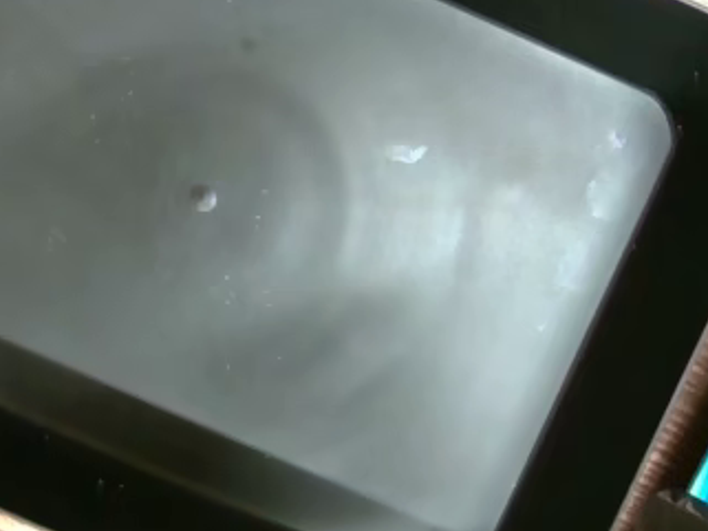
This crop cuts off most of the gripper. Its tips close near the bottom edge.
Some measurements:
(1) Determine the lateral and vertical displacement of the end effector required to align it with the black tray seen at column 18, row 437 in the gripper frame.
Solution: Go 8.4 centimeters left and 7.1 centimeters down.
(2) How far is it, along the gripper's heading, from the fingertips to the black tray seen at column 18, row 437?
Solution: Approximately 10.1 centimeters.
